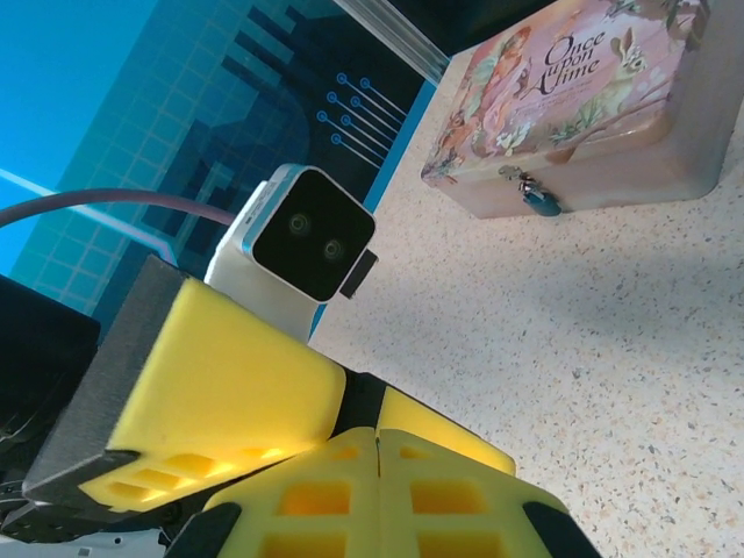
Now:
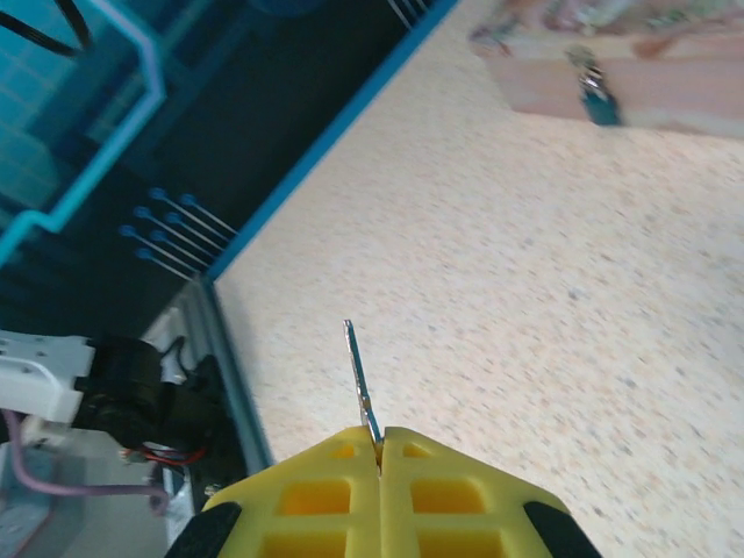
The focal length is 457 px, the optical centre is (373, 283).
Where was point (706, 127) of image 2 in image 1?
[636, 198]
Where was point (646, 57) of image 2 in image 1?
[561, 163]
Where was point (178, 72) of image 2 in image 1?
[193, 261]
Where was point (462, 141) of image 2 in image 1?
[444, 254]
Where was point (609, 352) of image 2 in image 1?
[623, 422]
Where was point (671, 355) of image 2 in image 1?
[677, 411]
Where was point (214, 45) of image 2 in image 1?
[218, 231]
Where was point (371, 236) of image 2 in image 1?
[388, 360]
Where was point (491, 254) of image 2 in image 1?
[495, 352]
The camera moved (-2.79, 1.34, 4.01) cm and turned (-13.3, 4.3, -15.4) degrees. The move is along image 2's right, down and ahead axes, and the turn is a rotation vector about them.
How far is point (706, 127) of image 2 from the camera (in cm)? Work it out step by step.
Same point in image 1: (636, 198)
Lens distortion: small
Corrected for the turn = (636, 198) rotated by (13.3, -4.3, 15.4) degrees = (632, 161)
Shift in x = 632 - 706 = -74 px
Pixels from centre = 632 - 373 = 259 px
Depth = (focal length × move right - pixels from centre × move ahead) / shift = (457 × (-2.79) - 259 × 4.01) / (-74) = (-1275.03 - 1038.59) / (-74) = -2313.62 / (-74) = 31.3 cm
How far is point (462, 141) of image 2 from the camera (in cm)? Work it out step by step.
Same point in image 1: (444, 254)
Lens distortion: small
Corrected for the turn = (444, 254) rotated by (13.3, -4.3, 15.4) degrees = (431, 162)
Shift in x = 431 - 462 = -31 px
Pixels from centre = 431 - 373 = 58 px
Depth = (focal length × move right - pixels from centre × move ahead) / shift = (457 × (-2.79) - 58 × 4.01) / (-31) = (-1275.03 - 232.58) / (-31) = -1507.61 / (-31) = 48.6 cm
